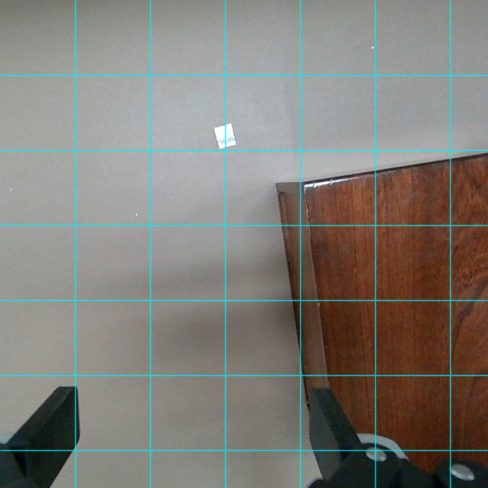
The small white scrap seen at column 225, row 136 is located 42.5 centimeters from the end effector's fingertips.
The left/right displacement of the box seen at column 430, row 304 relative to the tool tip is 20.2 centimeters to the right.
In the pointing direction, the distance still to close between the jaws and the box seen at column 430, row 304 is 19.2 centimeters.
